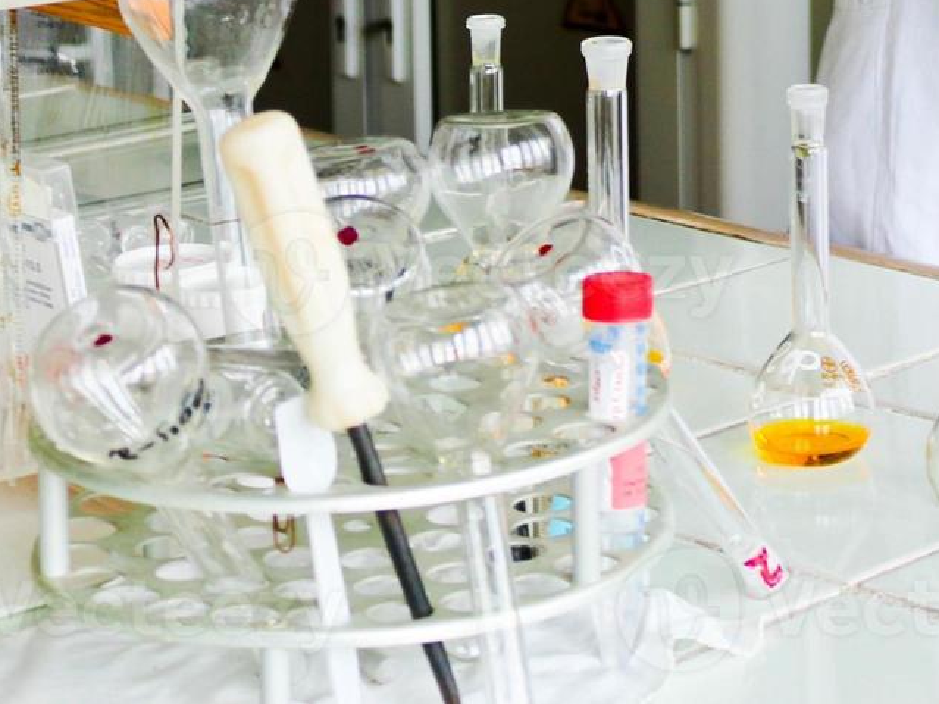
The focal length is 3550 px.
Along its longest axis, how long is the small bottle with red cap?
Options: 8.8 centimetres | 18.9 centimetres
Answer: 8.8 centimetres
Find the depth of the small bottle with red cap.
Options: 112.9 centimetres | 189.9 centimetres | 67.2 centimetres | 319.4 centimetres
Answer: 112.9 centimetres
